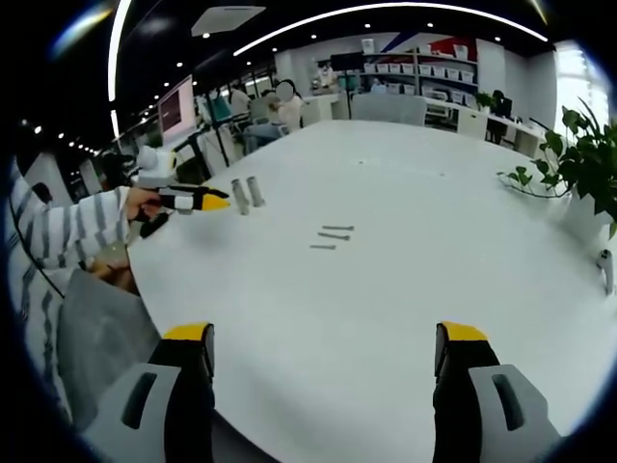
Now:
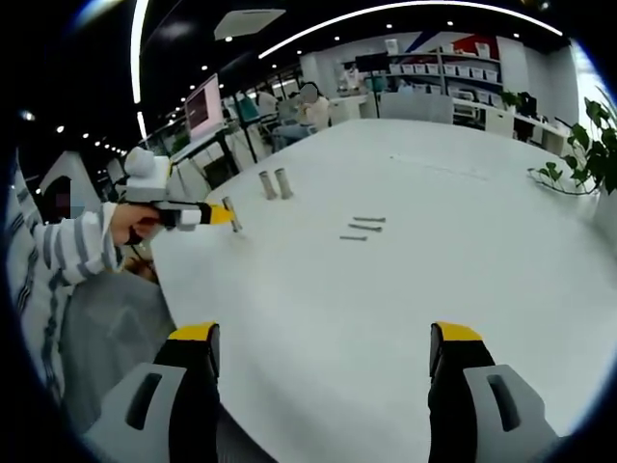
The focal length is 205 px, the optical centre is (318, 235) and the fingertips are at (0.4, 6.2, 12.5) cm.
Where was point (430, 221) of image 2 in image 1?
[398, 228]
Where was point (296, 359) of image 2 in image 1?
[279, 361]
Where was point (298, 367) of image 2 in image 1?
[282, 369]
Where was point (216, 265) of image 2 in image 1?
[192, 273]
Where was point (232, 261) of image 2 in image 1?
[207, 268]
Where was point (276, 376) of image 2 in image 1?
[263, 377]
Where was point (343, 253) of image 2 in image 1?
[314, 261]
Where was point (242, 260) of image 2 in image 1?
[217, 269]
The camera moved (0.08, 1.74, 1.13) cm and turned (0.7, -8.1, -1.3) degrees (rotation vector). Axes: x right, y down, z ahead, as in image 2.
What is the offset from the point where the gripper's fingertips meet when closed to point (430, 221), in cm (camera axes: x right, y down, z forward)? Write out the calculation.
Match in image 1: (398, 228)
Lens distortion: too large to triangulate
Estimated depth ≈ 27.8 cm
Right of the camera ≈ 17.0 cm
Down from the camera ≈ -2.2 cm
Offset = (right, down, depth) - fingertips = (17.0, -2.2, 27.8) - (0.4, 6.2, 12.5) = (16.6, -8.4, 15.3) cm
Between the fingers? no
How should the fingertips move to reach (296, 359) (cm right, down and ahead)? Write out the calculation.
Match in image 1: (279, 361)
Lens distortion: too large to triangulate
Estimated depth ≈ 17.5 cm
Right of the camera ≈ -2.2 cm
Down from the camera ≈ 12.2 cm
Offset = (right, down, depth) - fingertips = (-2.2, 12.2, 17.5) - (0.4, 6.2, 12.5) = (-2.6, 6.0, 5.0) cm
Between the fingers? no
